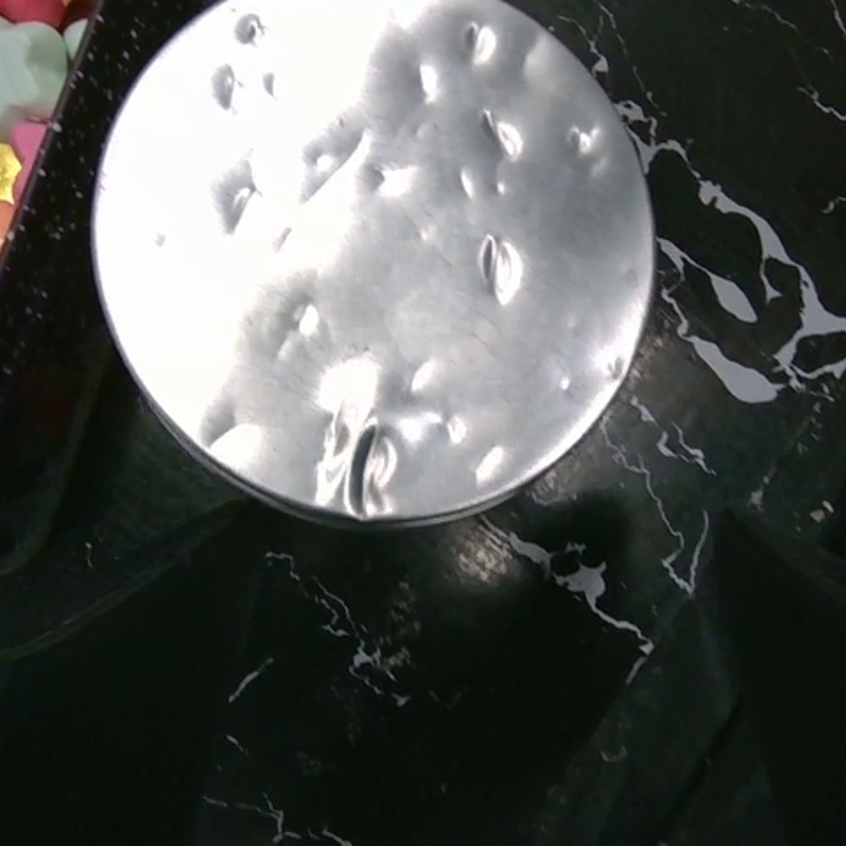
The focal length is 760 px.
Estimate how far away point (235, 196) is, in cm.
10.6
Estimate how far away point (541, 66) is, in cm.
11.5
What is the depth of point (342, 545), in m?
0.17
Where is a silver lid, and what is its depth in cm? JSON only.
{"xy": [372, 237], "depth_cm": 10.9}
